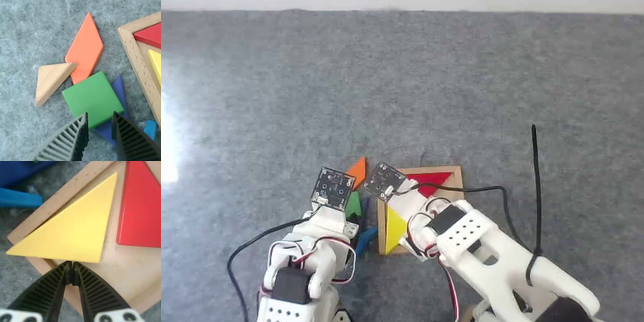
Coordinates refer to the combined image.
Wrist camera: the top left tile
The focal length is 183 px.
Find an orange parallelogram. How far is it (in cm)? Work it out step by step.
Position in the image: (85, 48)
Opposite edges: (72, 43), (99, 57)
Span in the image = sqrt((99 - 72)^2 + (57 - 43)^2) = 30 px
Real span ≈ 2.7 cm
Depth = focal length * real span / span in the image = 183 * 2.7 / 30 = 16.5 cm
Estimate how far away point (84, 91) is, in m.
0.138
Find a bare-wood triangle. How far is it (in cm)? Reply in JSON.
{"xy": [51, 82], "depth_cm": 15.1}
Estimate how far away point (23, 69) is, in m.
0.163
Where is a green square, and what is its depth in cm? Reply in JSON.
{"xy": [93, 98], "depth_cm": 13.6}
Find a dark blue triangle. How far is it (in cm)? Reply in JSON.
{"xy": [118, 89], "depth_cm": 14.6}
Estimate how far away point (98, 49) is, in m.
0.155
